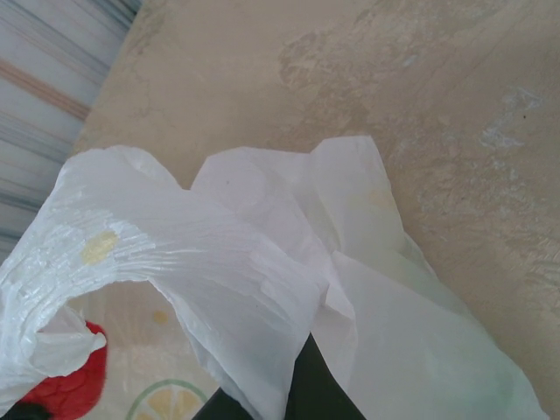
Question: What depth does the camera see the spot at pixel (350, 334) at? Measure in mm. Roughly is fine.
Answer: 275mm.

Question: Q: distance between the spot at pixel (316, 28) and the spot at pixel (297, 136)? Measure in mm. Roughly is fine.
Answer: 154mm.

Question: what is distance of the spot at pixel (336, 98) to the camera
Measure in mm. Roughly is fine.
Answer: 388mm.

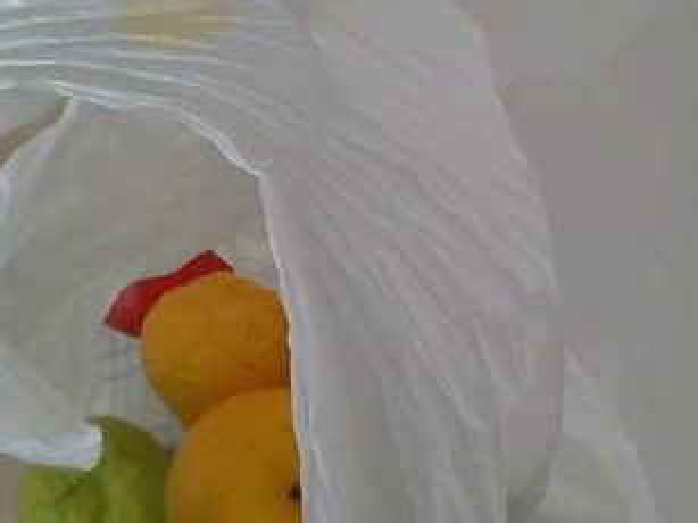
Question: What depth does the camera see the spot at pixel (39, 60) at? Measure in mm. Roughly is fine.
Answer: 117mm.

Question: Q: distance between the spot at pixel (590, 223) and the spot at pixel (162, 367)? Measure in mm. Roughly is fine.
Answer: 176mm.

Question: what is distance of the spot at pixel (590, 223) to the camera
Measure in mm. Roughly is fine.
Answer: 323mm.

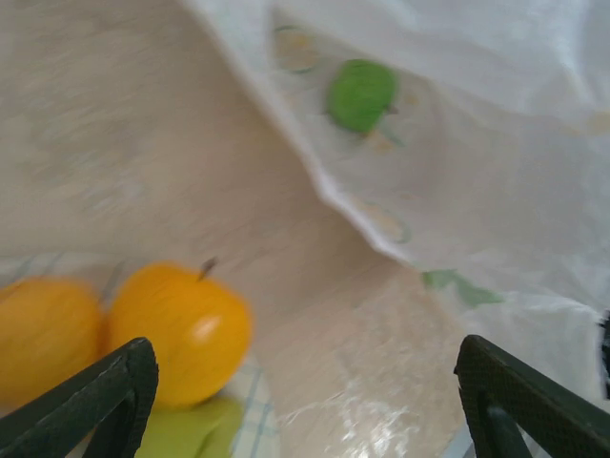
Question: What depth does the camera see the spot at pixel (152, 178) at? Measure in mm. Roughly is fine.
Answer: 294mm.

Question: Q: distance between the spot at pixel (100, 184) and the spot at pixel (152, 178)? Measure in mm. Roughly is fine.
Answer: 38mm.

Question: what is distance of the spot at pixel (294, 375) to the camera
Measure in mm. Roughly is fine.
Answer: 270mm.

